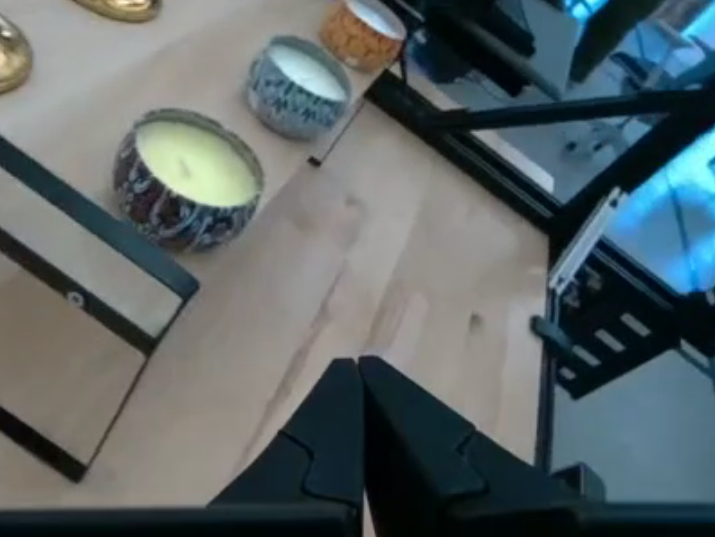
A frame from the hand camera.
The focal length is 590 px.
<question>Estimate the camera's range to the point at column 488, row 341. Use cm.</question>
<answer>59.9</answer>
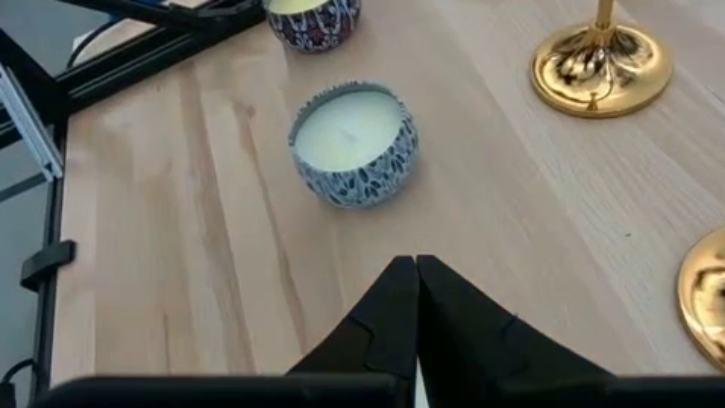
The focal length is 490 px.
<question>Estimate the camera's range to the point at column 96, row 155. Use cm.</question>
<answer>58.6</answer>
